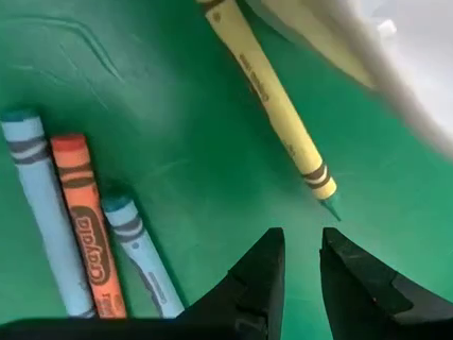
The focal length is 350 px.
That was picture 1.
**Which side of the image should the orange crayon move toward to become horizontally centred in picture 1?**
right

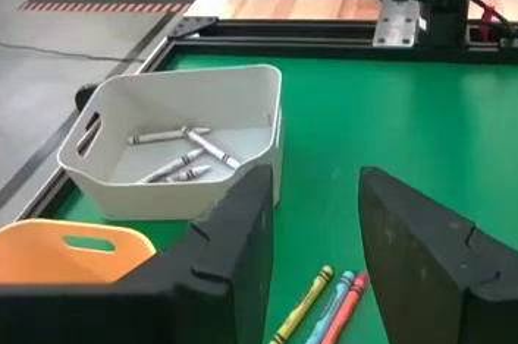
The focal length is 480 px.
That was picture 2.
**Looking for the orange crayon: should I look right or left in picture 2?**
right

